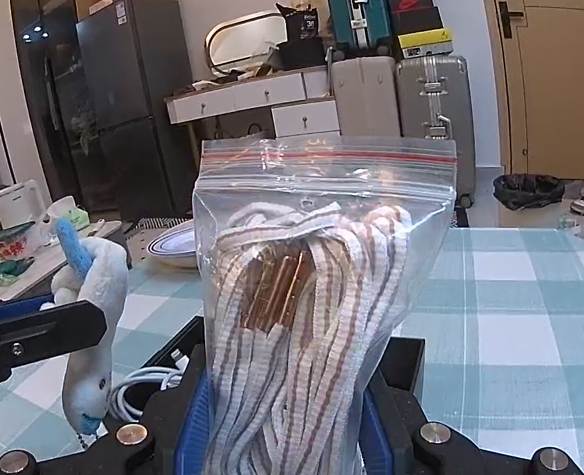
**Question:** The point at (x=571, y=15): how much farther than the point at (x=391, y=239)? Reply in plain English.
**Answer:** Measured from the camera, the point at (x=571, y=15) sits behind the point at (x=391, y=239) by 157.2 centimetres.

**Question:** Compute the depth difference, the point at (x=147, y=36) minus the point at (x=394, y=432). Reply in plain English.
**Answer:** The front-to-back separation from the point at (x=394, y=432) back to the point at (x=147, y=36) is 209.6 centimetres.

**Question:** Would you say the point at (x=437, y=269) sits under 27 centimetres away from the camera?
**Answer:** Nope.

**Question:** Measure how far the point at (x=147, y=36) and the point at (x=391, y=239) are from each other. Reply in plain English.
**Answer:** The distance of the point at (x=147, y=36) from the point at (x=391, y=239) is about 258.9 centimetres.

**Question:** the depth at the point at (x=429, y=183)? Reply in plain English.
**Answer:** Seen from the camera, the point at (x=429, y=183) lies at a depth of 10.1 centimetres.

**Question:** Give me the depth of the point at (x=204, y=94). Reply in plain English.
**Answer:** Measured from the camera, the point at (x=204, y=94) is 214.7 centimetres away.

